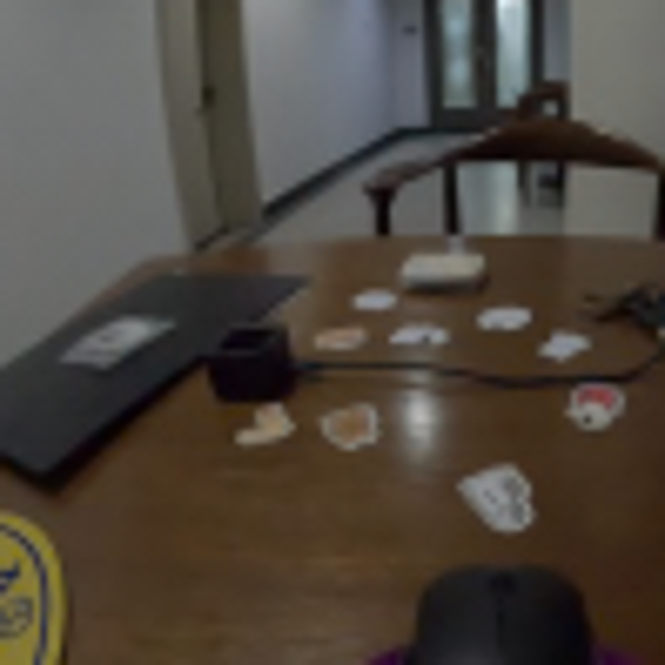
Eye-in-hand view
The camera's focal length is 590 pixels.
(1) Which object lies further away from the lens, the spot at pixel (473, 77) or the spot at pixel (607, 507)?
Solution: the spot at pixel (473, 77)
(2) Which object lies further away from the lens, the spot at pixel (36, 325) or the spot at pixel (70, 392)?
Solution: the spot at pixel (36, 325)
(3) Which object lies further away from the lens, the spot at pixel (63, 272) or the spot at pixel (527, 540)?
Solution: the spot at pixel (63, 272)
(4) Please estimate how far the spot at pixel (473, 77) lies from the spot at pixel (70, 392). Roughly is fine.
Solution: about 6.9m
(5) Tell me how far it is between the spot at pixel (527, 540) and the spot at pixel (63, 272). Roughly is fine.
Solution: about 2.3m
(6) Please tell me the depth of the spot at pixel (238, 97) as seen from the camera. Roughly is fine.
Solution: about 3.5m
